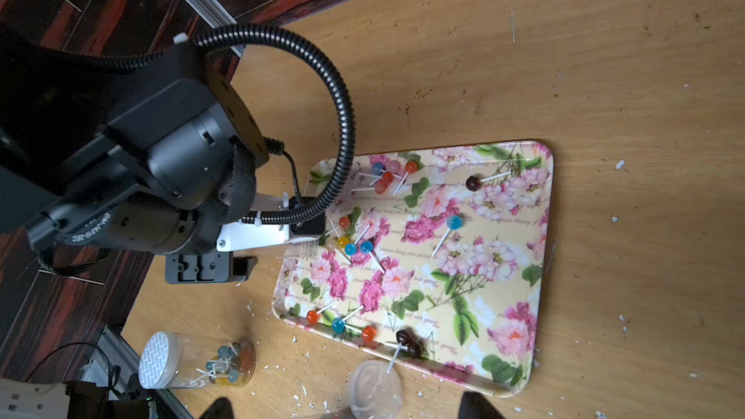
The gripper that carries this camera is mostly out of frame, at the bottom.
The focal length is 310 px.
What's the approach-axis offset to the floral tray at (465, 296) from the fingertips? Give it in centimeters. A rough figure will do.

17 cm

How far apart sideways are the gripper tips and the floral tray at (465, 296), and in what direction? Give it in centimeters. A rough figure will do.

11 cm right

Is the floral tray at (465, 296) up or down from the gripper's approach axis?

down

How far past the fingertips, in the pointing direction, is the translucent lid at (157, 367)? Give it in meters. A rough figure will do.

0.17 m

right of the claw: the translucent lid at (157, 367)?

nope

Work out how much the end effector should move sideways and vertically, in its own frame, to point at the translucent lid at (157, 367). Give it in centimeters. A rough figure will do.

19 cm left; 17 cm down

